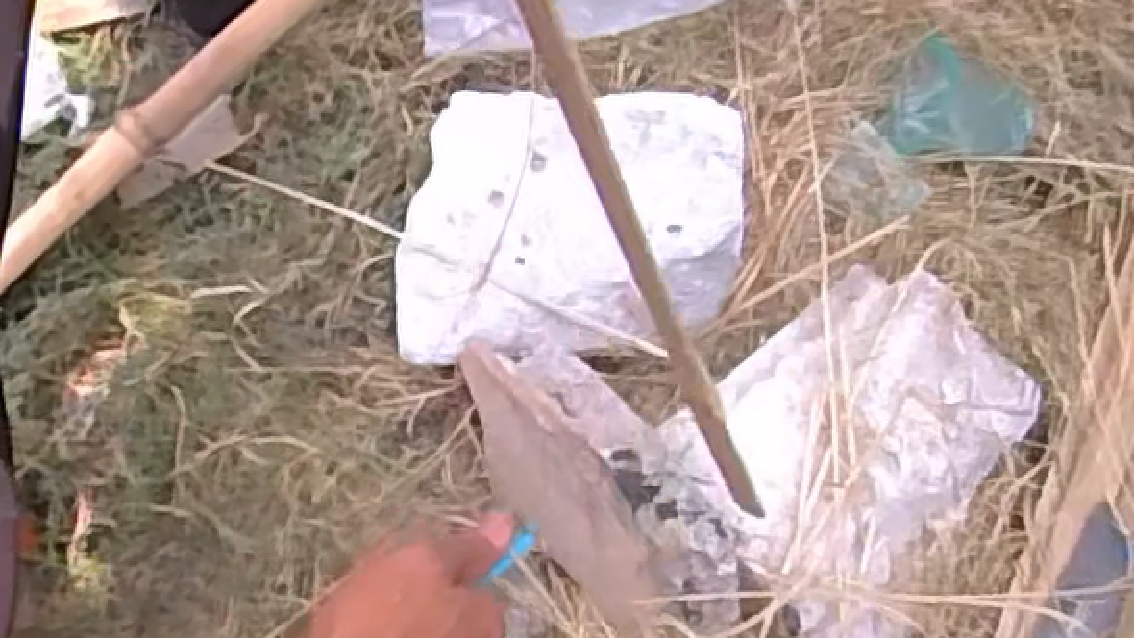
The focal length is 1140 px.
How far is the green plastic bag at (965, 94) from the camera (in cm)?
71.4
